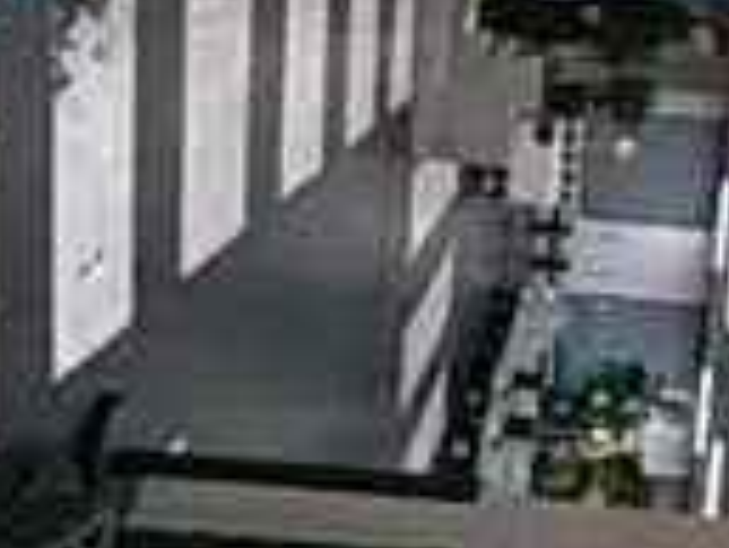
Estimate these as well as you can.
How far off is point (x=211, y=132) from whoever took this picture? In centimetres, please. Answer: 360.1 cm
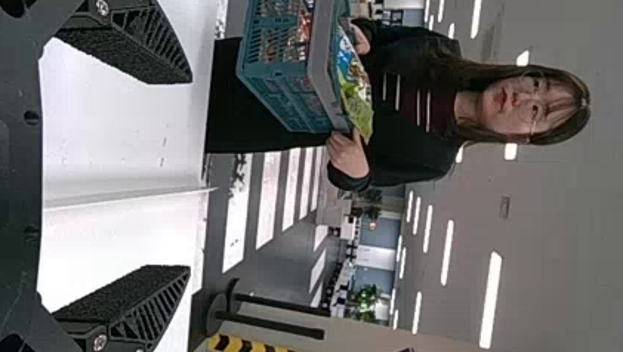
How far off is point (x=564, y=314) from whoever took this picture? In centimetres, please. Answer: 251.0 cm
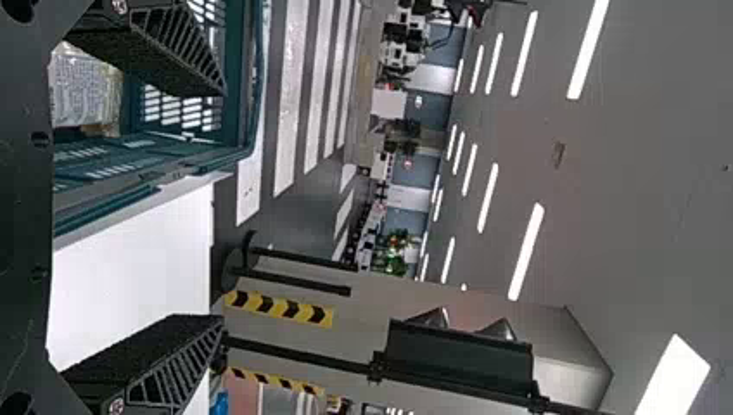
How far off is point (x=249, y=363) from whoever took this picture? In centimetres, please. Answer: 282.2 cm
